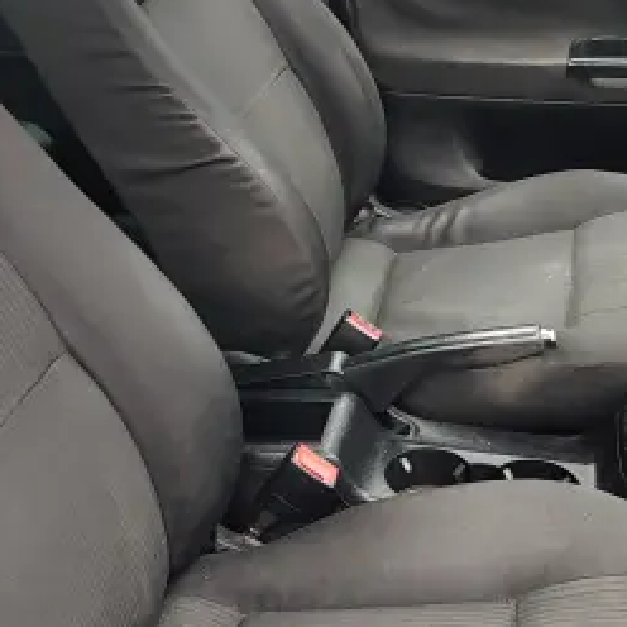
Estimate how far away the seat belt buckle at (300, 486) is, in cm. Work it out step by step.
Edge pixels: (324, 454), (259, 540)
Actual size ≈ 10.0 cm
Apparent size = sqrt((324 - 259)^2 + (540 - 454)^2) = 108 px
Focal length ≈ 1080 px
Depth = focal length * actual size / apparent size = 1080 * 10.0 / 108 = 100.0 cm
